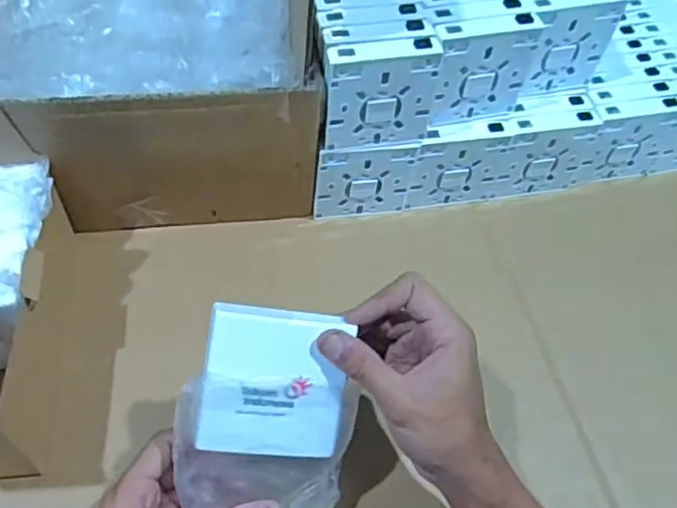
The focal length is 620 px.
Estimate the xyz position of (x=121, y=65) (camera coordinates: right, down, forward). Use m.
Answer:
(-0.163, -0.140, 0.466)

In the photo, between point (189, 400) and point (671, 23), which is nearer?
point (189, 400)

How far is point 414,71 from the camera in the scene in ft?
1.566

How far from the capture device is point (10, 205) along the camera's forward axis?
0.450m

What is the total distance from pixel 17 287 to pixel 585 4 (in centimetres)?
48.2

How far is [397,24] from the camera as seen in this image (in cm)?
48.7

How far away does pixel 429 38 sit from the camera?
47.5 cm

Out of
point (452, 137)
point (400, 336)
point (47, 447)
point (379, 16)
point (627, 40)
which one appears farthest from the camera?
point (627, 40)

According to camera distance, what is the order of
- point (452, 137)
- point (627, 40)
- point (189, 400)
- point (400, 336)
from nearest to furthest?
point (189, 400) < point (400, 336) < point (452, 137) < point (627, 40)

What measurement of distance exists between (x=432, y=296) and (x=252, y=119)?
0.207 metres

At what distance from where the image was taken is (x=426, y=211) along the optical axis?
0.607 metres

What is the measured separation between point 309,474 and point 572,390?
0.806ft

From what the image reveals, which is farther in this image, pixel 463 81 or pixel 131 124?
pixel 463 81

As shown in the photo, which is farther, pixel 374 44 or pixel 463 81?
pixel 463 81

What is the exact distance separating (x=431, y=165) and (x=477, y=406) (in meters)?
0.264

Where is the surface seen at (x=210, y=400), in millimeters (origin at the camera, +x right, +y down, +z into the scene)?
(-74, 85, 353)

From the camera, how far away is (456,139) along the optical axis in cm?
55.0

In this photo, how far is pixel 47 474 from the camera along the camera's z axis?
42.9cm

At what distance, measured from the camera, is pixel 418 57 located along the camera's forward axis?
0.471 m

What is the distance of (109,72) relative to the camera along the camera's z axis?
0.466 meters

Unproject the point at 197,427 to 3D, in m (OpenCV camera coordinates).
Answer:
(-0.082, 0.101, 0.355)

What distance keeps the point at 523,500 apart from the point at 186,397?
20.4 cm

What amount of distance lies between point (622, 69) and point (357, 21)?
28.8 cm
